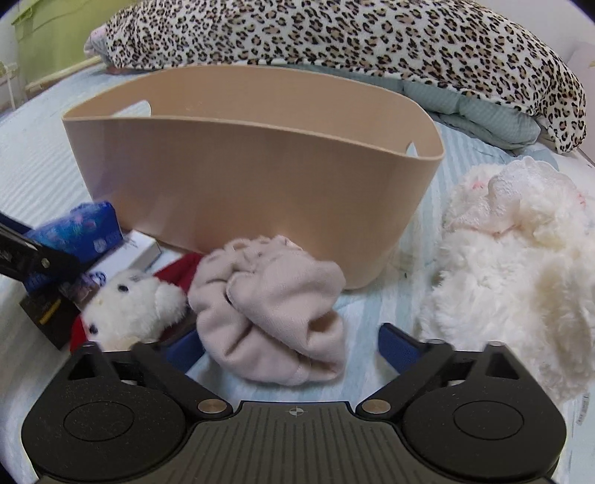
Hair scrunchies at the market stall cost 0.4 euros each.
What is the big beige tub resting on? A striped bed cover
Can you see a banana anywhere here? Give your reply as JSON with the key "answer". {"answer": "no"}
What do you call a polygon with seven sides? A heptagon
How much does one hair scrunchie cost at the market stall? One hair scrunchie costs 0.4 euros.
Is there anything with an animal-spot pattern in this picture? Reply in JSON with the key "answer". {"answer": "yes"}
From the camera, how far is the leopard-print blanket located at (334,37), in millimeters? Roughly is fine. Its depth is about 443 millimeters.
